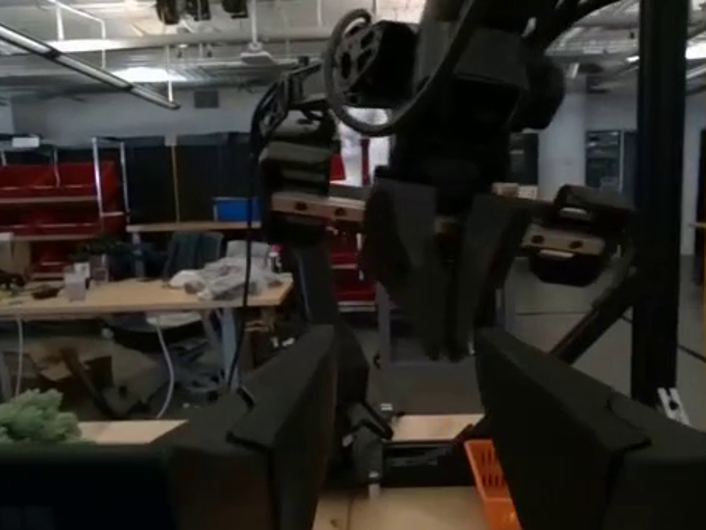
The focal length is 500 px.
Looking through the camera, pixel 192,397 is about 284.9 centimetres away.
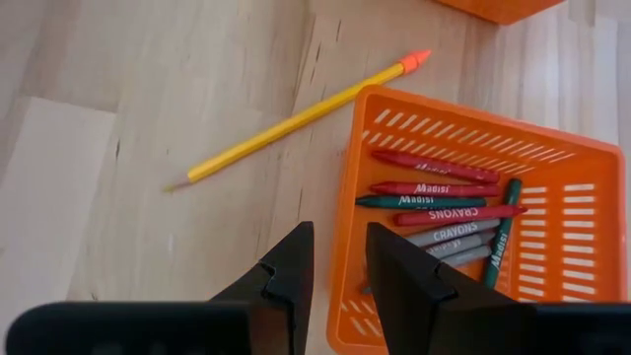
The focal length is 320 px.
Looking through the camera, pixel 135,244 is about 16.4 centimetres away.
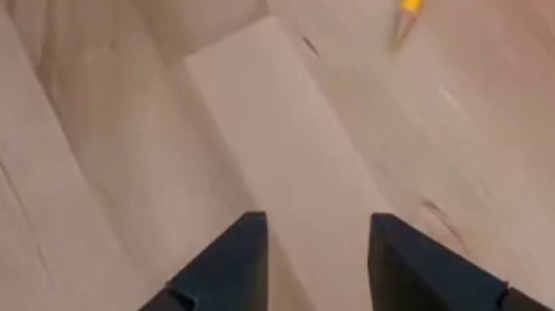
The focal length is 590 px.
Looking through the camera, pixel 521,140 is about 21.9 centimetres away.
